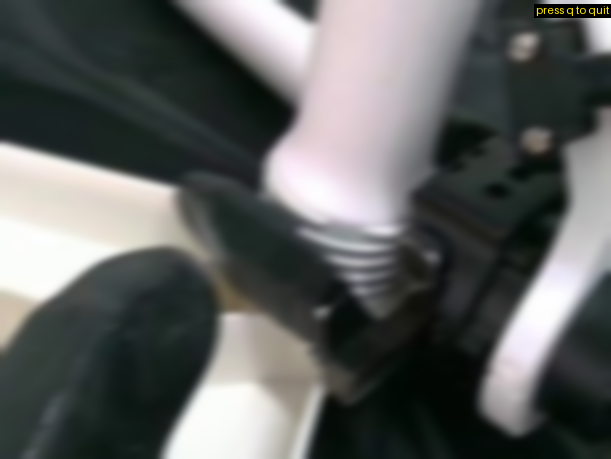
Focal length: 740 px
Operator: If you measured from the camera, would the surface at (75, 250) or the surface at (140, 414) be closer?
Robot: The surface at (140, 414).
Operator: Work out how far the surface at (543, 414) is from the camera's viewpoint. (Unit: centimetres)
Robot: ~16.0 cm.
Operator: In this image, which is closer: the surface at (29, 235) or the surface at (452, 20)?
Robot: The surface at (452, 20).
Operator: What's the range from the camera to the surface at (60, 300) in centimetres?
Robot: ~7.8 cm.
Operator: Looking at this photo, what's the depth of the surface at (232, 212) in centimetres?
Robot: ~18.4 cm.
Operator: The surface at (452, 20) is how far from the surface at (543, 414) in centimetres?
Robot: ~8.9 cm.
